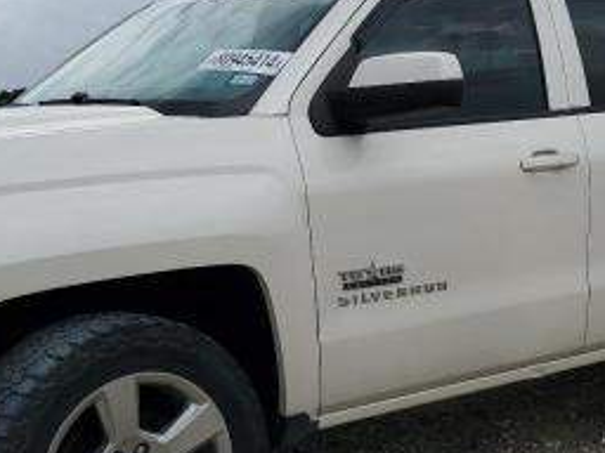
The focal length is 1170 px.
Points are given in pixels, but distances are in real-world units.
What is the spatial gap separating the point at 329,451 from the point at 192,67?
1.75 meters

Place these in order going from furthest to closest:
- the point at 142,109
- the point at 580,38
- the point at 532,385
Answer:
the point at 532,385, the point at 580,38, the point at 142,109

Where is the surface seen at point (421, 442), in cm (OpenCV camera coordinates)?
(49, 89, 474)

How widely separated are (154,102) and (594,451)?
7.44 feet

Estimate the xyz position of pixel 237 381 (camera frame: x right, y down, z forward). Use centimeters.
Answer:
(-18, 43, 322)

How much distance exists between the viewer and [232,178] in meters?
3.22

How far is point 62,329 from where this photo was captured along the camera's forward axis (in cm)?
298

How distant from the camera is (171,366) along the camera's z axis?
3074 mm

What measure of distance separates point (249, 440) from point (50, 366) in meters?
0.65

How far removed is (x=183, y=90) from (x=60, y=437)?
1.20 meters

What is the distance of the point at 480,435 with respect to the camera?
4803 millimetres

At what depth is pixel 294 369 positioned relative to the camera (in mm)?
3354

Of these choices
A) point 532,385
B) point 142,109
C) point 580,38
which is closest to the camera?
point 142,109

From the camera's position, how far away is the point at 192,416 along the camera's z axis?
313 cm

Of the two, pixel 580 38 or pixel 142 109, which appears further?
pixel 580 38

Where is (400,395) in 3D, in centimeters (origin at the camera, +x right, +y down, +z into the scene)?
(31, 53, 365)

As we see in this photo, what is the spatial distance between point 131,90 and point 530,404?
2.45 meters

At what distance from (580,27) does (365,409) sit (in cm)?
166

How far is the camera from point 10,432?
280 centimetres

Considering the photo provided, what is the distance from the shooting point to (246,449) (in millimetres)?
3239

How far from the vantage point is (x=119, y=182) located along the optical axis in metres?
3.04

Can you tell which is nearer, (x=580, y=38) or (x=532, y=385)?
(x=580, y=38)
